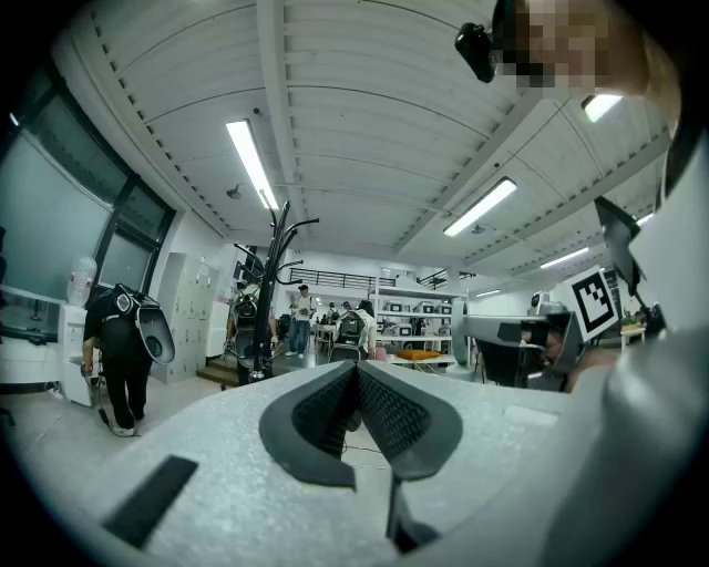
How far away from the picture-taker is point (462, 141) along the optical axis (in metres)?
1.160

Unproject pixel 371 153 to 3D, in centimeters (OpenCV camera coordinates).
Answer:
(20.6, -134.6, 148.8)

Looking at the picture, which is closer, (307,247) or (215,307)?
(215,307)

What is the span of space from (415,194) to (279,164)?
1724 millimetres

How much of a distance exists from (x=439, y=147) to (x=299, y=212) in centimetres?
194.2

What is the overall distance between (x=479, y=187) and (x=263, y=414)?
2.479 m

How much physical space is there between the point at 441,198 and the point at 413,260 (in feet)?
5.516

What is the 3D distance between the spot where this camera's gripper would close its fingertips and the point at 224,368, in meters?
3.409

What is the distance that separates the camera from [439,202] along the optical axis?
1971 millimetres

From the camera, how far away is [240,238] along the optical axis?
9.457 feet

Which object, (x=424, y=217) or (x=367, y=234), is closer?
(x=424, y=217)

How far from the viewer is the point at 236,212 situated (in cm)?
234.2

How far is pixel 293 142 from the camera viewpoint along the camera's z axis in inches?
53.38

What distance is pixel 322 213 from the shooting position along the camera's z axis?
2.517 m

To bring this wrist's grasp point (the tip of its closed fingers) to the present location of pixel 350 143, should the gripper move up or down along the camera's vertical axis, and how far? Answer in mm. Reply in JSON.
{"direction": "up", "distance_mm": 1437}

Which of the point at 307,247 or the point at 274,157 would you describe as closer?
the point at 274,157

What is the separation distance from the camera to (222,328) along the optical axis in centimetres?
255.9

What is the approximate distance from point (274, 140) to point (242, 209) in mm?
1433

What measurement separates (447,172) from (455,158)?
0.200 metres

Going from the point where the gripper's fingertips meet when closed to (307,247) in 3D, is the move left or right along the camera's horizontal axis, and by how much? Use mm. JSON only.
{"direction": "left", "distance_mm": 877}

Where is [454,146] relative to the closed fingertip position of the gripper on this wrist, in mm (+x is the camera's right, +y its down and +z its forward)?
(1010, -1404, 1129)

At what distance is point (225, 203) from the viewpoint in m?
2.102

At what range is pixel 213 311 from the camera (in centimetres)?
236.4

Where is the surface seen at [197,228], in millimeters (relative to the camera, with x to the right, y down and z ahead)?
(-2465, -871, 2071)

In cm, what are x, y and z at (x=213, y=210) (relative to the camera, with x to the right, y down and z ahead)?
(-233.6, -121.8, 224.3)

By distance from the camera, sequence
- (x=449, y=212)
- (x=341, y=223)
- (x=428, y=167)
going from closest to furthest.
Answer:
1. (x=428, y=167)
2. (x=449, y=212)
3. (x=341, y=223)

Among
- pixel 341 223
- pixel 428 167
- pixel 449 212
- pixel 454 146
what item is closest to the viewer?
pixel 454 146
